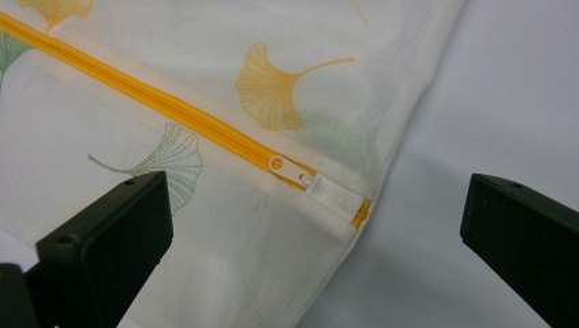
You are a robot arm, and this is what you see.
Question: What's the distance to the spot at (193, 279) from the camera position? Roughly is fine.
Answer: Roughly 14 cm.

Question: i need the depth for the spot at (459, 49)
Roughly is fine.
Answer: About 15 cm.

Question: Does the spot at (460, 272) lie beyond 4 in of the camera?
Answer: yep

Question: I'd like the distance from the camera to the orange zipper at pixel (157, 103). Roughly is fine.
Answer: Around 16 cm.

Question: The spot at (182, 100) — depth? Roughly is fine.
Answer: Somewhere near 16 cm.

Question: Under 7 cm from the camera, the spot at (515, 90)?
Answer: nope

